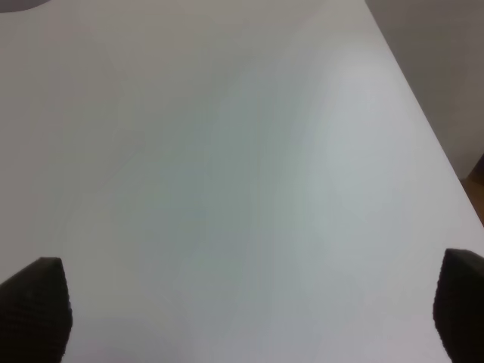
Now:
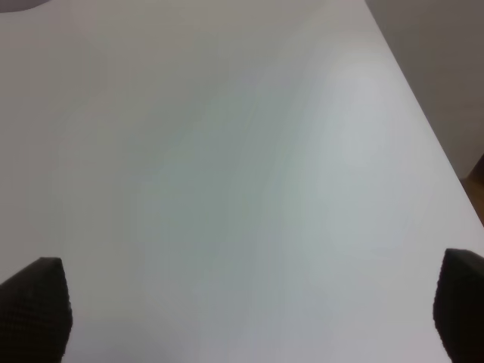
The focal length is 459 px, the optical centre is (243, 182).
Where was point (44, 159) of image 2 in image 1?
[45, 159]
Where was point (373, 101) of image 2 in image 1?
[374, 102]
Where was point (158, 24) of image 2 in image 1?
[158, 25]
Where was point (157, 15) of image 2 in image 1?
[158, 16]
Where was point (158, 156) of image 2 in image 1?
[158, 156]
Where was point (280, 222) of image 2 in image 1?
[280, 222]
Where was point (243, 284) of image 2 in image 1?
[243, 284]
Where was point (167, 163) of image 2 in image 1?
[167, 163]
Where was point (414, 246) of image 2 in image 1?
[414, 246]
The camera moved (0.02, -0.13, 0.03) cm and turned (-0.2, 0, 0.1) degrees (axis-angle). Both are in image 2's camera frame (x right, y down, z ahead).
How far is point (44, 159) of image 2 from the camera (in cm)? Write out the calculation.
Match in image 1: (45, 159)
Lens distortion: small
Corrected for the turn = (45, 159) rotated by (0.2, 0, -0.1) degrees = (45, 158)
Disparity in x = 45 − 44 = 1 px, too small to triangulate
Depth ≈ 48.1 cm
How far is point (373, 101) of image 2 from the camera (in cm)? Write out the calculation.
Match in image 1: (374, 102)
Lens distortion: small
Corrected for the turn = (374, 102) rotated by (0.2, 0, -0.1) degrees = (374, 100)
Disparity in x = 374 − 373 = 1 px, too small to triangulate
Depth ≈ 57.2 cm
